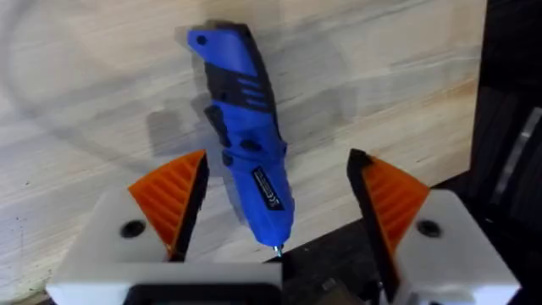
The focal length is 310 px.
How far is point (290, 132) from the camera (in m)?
0.293
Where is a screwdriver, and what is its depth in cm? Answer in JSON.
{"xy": [245, 135], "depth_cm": 23.7}
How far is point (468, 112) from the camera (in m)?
0.363
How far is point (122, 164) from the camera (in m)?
0.253
